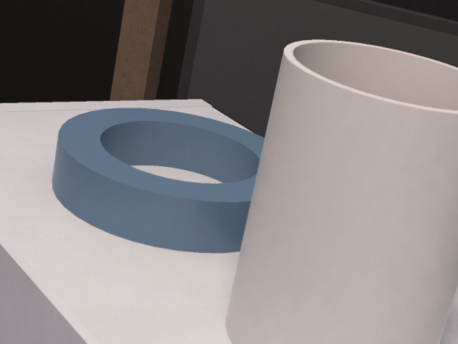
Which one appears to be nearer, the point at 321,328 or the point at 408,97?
the point at 321,328

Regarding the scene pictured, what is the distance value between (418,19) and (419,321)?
417mm

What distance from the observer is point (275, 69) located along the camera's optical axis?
73.0 centimetres

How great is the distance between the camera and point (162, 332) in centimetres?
33.5

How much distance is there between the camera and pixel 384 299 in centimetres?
30.3

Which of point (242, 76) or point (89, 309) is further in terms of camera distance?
point (242, 76)

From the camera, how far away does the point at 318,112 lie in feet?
0.957

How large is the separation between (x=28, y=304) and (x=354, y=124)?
148mm

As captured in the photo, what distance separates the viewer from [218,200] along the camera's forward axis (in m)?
0.394

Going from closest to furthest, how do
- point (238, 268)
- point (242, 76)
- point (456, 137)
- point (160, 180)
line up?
1. point (456, 137)
2. point (238, 268)
3. point (160, 180)
4. point (242, 76)

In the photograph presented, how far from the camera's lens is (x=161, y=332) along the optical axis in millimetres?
335

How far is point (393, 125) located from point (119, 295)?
129mm

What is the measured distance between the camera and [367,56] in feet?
1.148

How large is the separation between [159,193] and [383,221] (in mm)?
123

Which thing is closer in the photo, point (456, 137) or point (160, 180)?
point (456, 137)

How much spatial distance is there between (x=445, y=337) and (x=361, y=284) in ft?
0.289

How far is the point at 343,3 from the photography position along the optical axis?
2.302ft

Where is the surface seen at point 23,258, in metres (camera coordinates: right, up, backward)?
(-0.079, -0.033, -0.366)

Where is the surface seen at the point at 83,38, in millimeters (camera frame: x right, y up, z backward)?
(-509, 467, -3314)

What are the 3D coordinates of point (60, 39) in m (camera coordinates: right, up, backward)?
(-0.591, 0.465, -3.322)

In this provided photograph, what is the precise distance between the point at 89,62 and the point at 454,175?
312.6cm

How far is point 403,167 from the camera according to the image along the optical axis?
11.27 inches

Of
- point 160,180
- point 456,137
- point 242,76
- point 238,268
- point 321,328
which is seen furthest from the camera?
point 242,76
